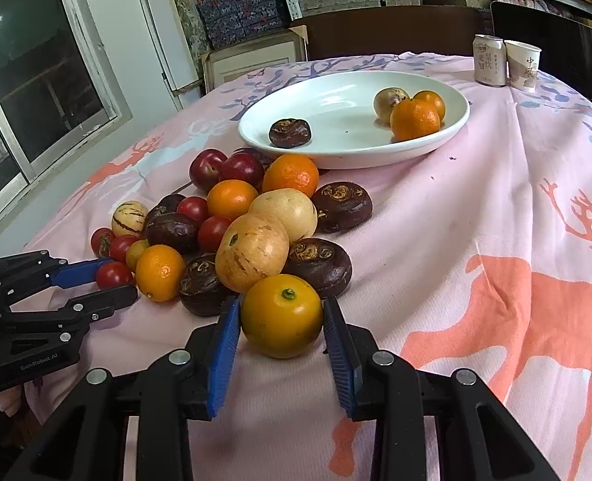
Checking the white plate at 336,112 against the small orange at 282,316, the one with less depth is the small orange.
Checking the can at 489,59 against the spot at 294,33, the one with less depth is the can at 489,59.
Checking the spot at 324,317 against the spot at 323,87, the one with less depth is the spot at 324,317.
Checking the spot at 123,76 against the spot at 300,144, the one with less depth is the spot at 300,144.
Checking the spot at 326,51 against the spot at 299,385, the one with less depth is the spot at 299,385.
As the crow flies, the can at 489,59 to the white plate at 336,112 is 315 millimeters.
